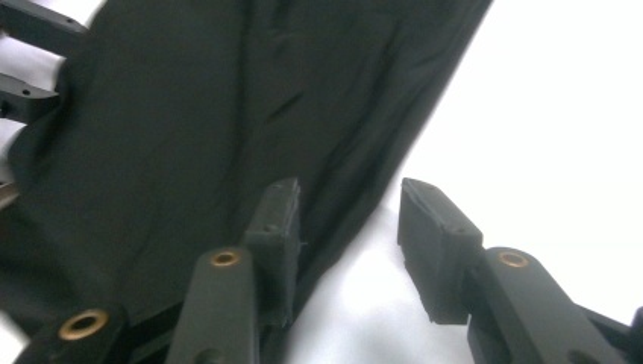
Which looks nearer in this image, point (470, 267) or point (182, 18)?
point (470, 267)

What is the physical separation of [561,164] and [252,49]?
153 mm

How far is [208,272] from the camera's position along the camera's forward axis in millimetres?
65

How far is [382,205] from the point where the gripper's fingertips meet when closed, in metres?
0.024

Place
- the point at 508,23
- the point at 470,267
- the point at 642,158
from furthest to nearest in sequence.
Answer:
1. the point at 508,23
2. the point at 642,158
3. the point at 470,267

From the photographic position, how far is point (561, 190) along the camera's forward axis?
4.84 inches

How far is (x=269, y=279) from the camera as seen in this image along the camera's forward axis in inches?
2.87

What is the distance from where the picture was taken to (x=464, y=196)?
133 mm

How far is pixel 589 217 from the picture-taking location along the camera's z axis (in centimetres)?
11.8

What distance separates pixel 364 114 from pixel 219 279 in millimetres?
100

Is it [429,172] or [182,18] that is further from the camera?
[182,18]

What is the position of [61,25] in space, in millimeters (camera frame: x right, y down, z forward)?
(-156, -95, 197)

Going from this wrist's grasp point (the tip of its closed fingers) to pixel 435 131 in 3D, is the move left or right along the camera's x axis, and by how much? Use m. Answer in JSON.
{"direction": "right", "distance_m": 0.036}

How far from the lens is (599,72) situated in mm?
129

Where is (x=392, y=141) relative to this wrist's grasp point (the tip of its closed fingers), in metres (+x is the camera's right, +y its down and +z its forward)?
(0.020, -0.023, 0.020)

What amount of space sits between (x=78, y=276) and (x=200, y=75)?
0.423 ft

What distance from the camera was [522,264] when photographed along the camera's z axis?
0.065 m

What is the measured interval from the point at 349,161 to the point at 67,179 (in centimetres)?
17.1

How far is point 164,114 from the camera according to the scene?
18.4 centimetres

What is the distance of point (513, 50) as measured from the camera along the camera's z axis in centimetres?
14.1

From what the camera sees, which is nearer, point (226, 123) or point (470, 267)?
point (470, 267)

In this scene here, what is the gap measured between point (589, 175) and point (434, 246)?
0.090m

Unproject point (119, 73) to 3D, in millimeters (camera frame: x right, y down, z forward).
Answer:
(-124, -67, 201)

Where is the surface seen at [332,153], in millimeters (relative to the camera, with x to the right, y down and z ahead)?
(5, -12, 142)

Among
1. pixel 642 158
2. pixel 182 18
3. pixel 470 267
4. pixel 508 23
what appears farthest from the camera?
pixel 182 18

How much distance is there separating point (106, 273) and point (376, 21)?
18.6cm

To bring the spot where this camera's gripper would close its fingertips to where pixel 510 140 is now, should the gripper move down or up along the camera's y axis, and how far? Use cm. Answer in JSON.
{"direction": "up", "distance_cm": 2.4}
